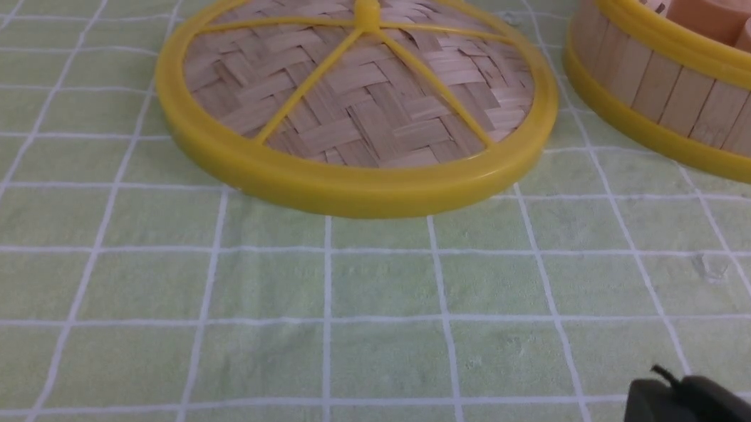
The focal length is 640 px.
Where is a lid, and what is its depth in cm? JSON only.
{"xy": [382, 84], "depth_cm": 32.6}
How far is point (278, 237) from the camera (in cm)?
28.5
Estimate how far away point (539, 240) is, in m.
0.304
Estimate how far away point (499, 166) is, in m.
0.315
